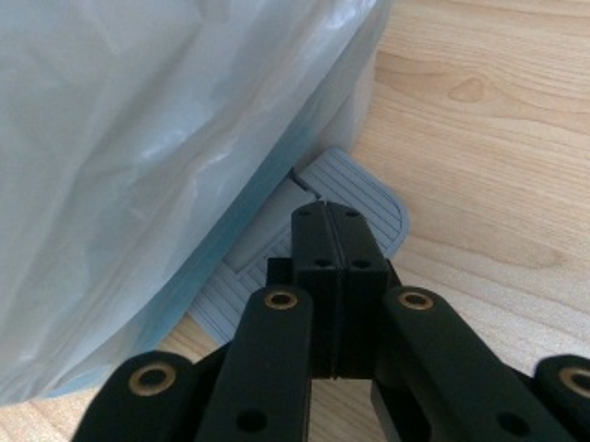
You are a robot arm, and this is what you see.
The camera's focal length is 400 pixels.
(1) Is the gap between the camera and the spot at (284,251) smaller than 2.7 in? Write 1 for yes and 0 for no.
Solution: 0
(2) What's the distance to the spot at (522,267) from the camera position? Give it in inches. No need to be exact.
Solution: 5 in
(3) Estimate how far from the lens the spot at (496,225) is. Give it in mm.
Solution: 129 mm
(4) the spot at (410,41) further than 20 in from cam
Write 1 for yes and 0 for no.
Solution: 0
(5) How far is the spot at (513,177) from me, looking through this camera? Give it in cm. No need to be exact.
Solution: 14 cm
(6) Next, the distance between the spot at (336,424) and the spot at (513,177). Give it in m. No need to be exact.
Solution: 0.10 m
